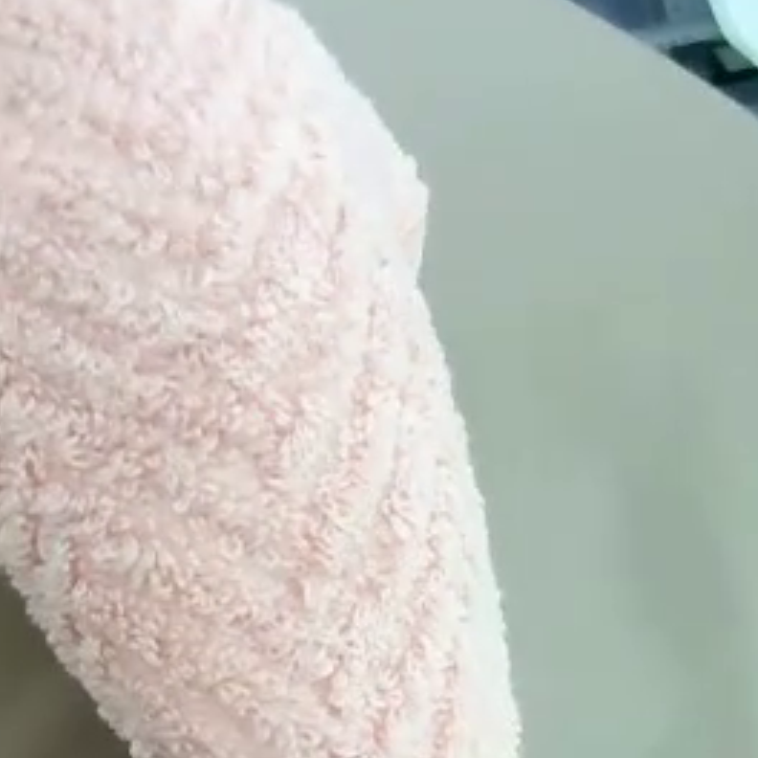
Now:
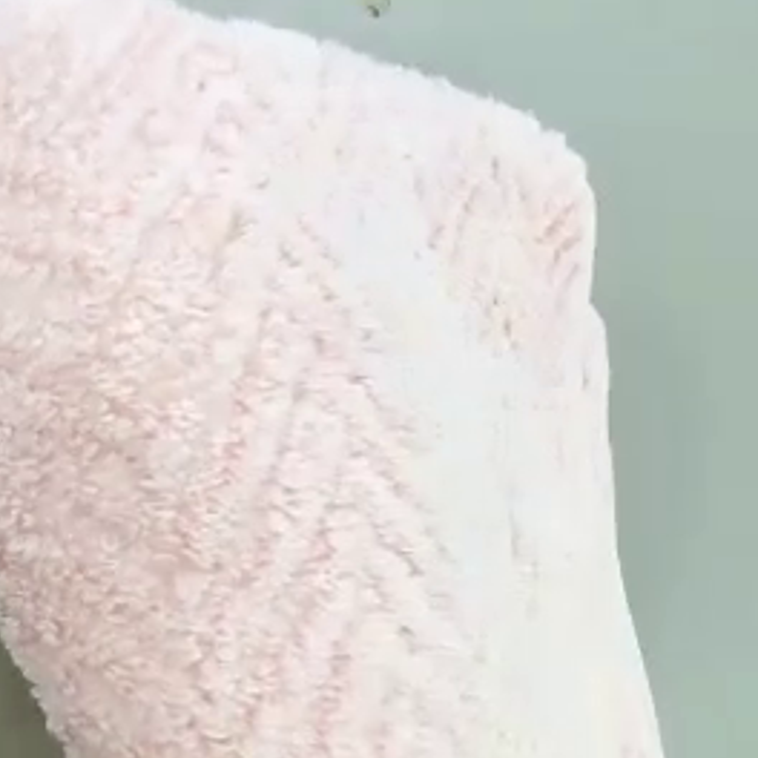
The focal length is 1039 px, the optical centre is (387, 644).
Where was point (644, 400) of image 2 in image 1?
hidden
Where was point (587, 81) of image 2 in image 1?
hidden
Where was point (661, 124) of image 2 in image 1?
hidden
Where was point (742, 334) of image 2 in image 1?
hidden
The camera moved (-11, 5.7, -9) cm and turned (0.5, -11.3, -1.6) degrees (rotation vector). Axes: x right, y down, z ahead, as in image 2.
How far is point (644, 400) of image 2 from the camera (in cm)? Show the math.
In image 1: hidden, so can't triangulate
Depth by eye ≈ 36.4 cm
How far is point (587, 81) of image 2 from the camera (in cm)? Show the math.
In image 1: hidden, so can't triangulate
Depth by eye ≈ 34.6 cm
